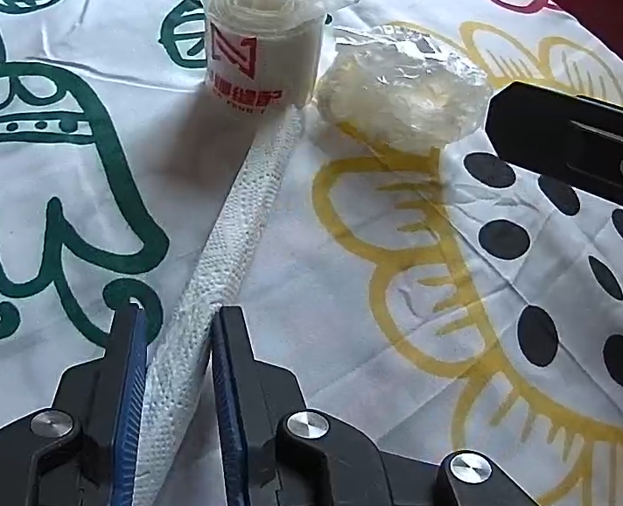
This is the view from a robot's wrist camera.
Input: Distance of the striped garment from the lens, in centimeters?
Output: Not in view
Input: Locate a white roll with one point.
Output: 265,42
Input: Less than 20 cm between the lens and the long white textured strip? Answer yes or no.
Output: Yes
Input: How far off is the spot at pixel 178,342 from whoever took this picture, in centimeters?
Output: 12.1 cm
